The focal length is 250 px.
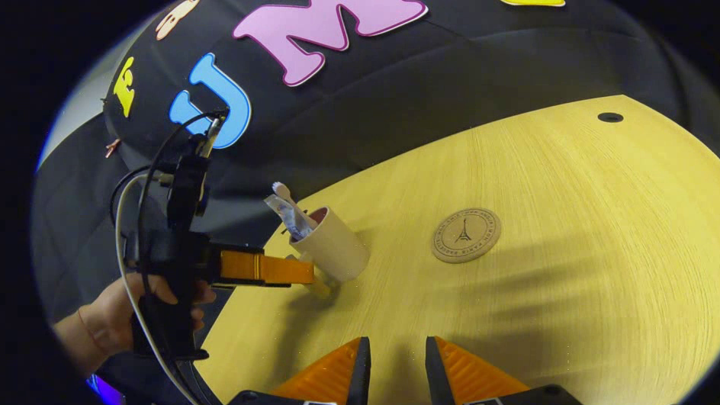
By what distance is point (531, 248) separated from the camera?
7.77 inches

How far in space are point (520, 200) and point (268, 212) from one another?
869mm

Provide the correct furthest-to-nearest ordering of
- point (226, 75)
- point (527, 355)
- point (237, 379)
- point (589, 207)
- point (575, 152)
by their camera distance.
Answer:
point (226, 75), point (237, 379), point (575, 152), point (589, 207), point (527, 355)

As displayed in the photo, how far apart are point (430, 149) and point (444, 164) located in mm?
114

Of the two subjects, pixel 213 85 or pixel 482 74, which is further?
pixel 213 85

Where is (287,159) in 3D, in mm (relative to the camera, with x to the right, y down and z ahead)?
(-218, -153, 711)

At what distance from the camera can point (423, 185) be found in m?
0.440

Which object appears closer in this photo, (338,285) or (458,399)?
(458,399)

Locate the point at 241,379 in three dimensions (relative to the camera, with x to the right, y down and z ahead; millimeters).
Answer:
(-230, 344, 289)

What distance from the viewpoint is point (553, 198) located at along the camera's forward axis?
22.4cm

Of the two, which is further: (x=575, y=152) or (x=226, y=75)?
(x=226, y=75)

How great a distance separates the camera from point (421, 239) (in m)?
0.322

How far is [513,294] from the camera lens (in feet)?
0.564

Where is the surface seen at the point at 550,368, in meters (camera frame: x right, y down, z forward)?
(0.135, 0.131, 0.094)

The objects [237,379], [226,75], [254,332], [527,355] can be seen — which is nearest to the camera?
[527,355]

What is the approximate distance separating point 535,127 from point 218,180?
95.5cm

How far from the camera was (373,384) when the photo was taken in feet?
0.565

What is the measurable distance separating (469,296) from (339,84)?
0.535 m

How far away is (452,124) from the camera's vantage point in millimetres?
527

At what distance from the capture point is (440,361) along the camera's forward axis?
0.329 ft

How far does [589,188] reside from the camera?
19.4 cm

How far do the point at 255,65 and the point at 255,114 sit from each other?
16.3cm

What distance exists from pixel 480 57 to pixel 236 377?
0.858 m
